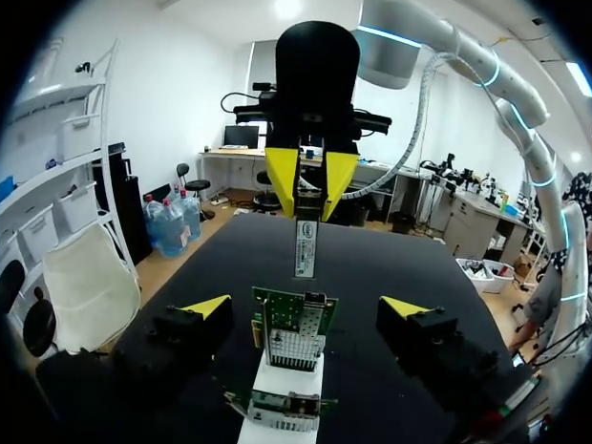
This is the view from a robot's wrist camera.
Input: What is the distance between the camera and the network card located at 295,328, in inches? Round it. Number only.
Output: 6
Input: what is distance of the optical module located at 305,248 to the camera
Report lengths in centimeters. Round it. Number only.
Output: 13
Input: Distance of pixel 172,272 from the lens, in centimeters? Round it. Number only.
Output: 136
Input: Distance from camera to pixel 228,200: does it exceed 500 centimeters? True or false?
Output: false
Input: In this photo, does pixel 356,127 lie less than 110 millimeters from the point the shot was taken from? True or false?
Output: false
